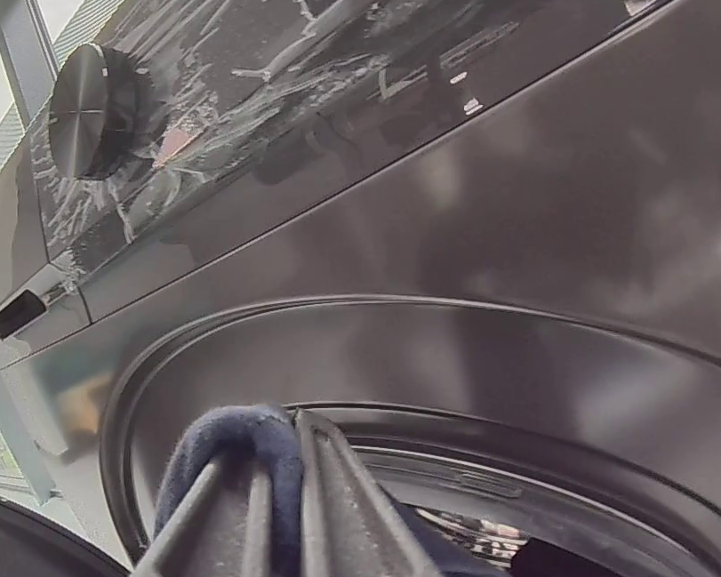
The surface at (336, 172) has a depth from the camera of 0.136 m.
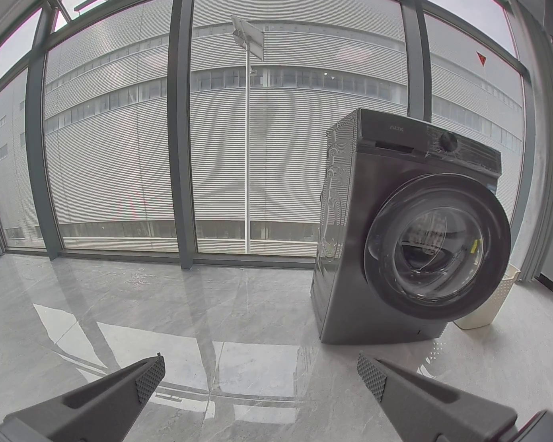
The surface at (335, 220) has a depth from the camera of 0.722 m.
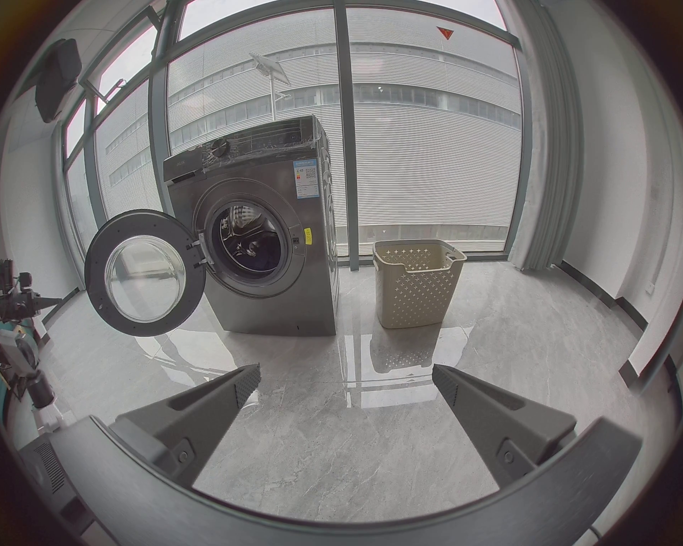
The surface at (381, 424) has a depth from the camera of 0.475 m.
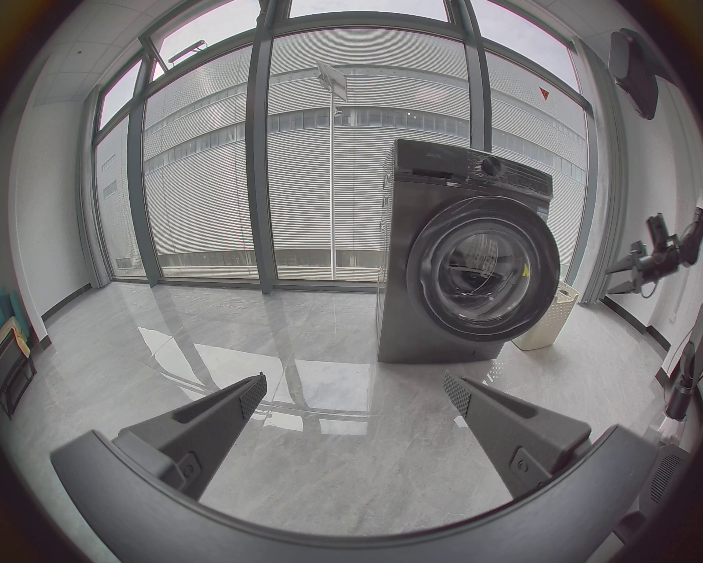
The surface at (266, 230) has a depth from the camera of 1.267 m.
